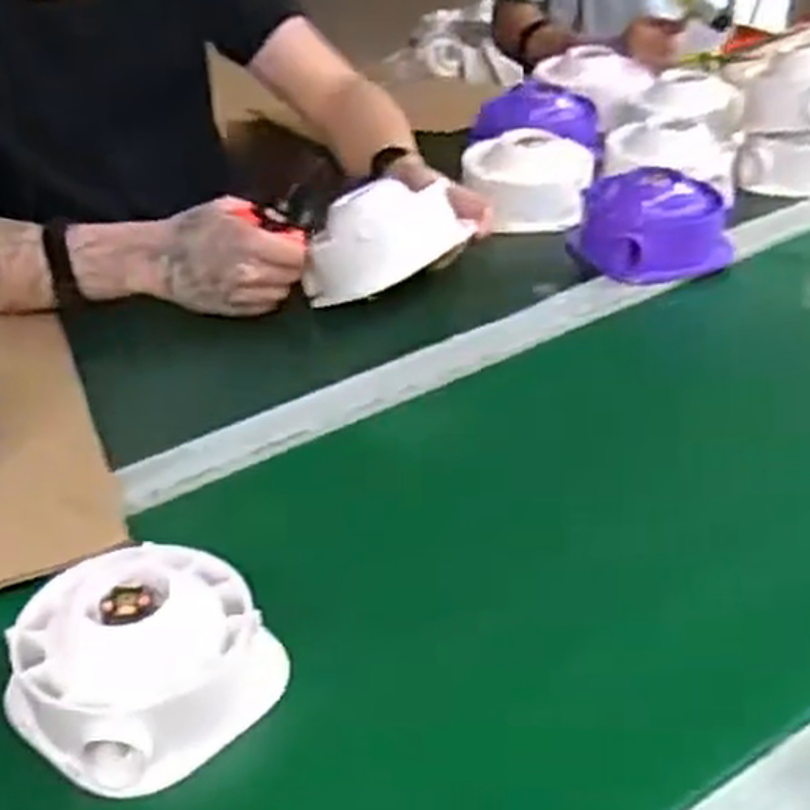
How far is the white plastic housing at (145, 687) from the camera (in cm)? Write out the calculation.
Opposite edges: (31, 747), (245, 580)
Actual size ≈ 14.8 cm
Size in pixels = sqrt((245 - 31)^2 + (747 - 580)^2) = 271 px
Focal length ≈ 1080 px
Distance from the camera = focal length * actual size / size in pixels = 1080 * 14.8 / 271 = 59.0 cm
